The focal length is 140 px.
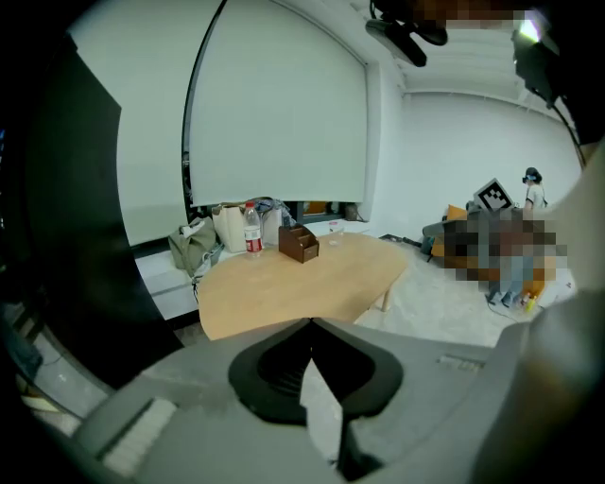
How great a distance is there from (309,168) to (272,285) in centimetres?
104.1

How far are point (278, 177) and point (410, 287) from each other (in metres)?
1.48

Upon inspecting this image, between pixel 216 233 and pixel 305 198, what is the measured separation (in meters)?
0.77

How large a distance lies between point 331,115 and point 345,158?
1.431 feet

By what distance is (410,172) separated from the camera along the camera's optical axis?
1902mm

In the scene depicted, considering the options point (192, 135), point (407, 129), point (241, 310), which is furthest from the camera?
point (407, 129)

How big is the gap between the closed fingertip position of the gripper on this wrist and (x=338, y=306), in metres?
0.27

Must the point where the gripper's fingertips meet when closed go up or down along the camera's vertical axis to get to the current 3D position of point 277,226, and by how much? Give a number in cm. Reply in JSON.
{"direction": "up", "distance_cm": 15.1}

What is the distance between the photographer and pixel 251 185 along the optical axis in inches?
35.34

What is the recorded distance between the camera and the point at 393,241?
2282 millimetres

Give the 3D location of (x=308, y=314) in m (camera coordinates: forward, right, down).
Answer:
(0.318, 0.006, 0.167)

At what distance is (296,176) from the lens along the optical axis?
3.504ft

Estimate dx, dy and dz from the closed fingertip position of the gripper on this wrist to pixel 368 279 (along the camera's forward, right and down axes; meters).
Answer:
(0.355, 0.208, 0.068)

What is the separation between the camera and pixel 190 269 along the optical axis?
527 mm

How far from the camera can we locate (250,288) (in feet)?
1.26

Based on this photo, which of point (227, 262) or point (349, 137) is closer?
point (227, 262)

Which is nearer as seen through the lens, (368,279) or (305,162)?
(368,279)

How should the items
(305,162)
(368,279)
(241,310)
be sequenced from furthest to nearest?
(305,162) > (368,279) > (241,310)

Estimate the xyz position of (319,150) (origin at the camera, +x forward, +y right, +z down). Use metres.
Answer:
(1.094, 0.110, -0.814)

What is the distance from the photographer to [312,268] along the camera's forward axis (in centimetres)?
51.4

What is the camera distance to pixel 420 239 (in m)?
2.11

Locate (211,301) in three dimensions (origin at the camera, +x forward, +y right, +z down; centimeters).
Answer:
(31.9, -25.0, 14.9)

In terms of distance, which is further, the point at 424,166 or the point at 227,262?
the point at 424,166

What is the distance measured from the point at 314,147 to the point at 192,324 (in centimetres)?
154.5

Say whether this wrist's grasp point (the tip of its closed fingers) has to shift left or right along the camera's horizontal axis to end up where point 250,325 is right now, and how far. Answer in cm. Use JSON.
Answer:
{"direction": "left", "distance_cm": 12.8}

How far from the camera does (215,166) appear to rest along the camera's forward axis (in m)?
0.71

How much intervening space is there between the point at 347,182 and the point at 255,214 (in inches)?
49.35
